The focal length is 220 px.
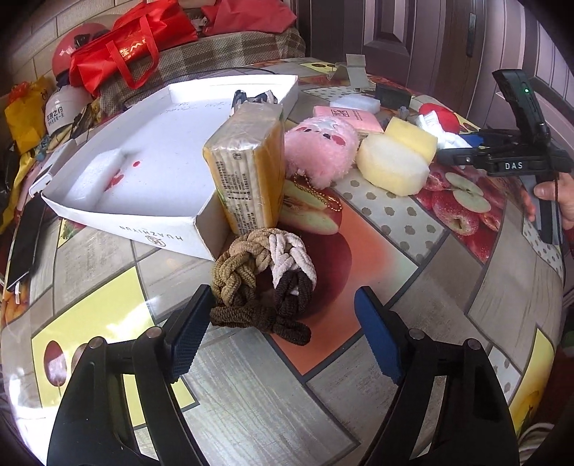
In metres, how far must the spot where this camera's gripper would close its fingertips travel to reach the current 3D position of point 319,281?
0.022

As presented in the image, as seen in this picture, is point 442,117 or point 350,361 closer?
point 350,361

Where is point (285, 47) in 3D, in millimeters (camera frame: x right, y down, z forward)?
(3, -651, 562)

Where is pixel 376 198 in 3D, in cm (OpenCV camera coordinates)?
(7.5, -2.9, 16.8)

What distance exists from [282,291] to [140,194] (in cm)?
16.1

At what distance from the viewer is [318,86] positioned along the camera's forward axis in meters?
0.362

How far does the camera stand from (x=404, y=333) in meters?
0.069

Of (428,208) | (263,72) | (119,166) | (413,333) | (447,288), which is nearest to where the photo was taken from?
(413,333)

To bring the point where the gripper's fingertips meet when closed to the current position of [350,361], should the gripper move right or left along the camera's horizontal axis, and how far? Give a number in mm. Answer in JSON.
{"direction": "right", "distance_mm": 34}

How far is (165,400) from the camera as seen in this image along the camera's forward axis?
4.1 centimetres

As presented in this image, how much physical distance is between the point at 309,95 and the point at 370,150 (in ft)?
0.754

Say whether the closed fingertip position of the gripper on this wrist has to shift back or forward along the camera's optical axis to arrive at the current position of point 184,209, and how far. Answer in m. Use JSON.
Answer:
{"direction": "forward", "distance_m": 0.028}

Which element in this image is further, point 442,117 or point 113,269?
point 442,117

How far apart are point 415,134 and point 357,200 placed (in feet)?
0.370

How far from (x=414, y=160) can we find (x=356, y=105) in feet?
0.458

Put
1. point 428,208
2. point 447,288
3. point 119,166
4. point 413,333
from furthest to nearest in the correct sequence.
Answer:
1. point 119,166
2. point 428,208
3. point 447,288
4. point 413,333

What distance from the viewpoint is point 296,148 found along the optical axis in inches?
6.14

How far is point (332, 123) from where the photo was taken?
0.165 meters

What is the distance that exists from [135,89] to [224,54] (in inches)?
11.85

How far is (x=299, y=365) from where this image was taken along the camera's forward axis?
0.097 metres

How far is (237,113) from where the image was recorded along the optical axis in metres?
0.102

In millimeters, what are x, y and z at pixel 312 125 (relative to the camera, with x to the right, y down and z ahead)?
(22, -87, 160)

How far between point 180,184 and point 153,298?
103 mm

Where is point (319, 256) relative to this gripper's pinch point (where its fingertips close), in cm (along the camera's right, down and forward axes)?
(2.2, -2.1, 0.6)

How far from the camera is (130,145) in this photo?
0.235 metres

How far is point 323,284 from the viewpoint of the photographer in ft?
0.409

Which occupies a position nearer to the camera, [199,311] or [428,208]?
[199,311]
